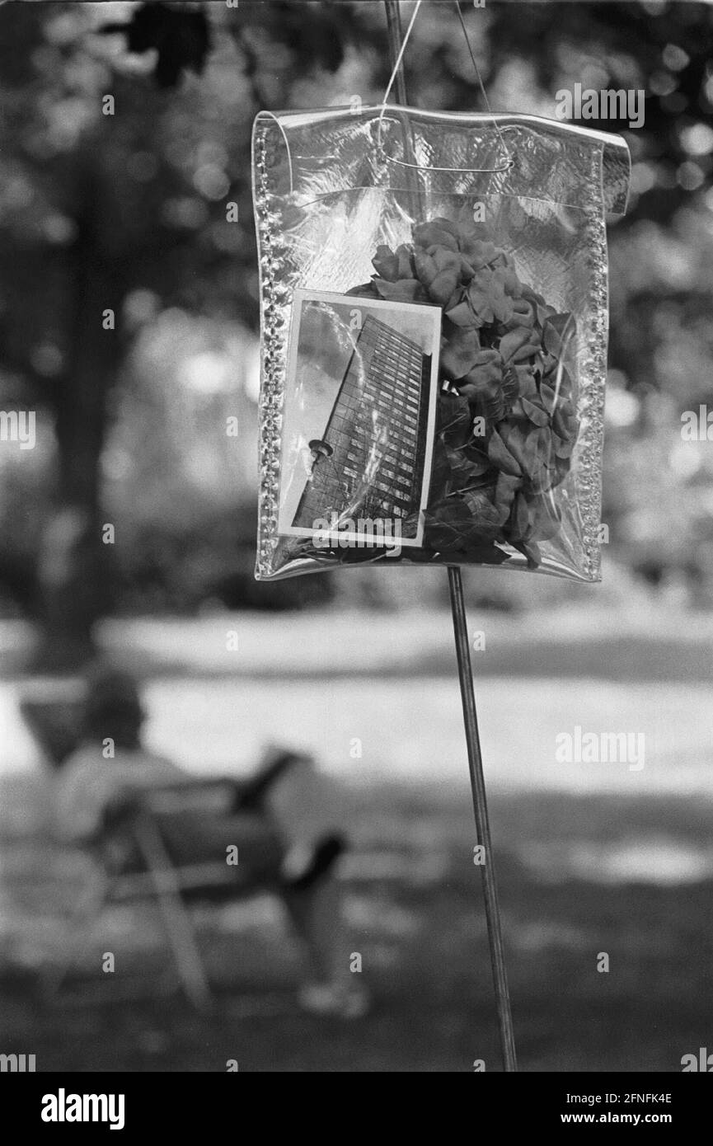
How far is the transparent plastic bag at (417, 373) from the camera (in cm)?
174.3
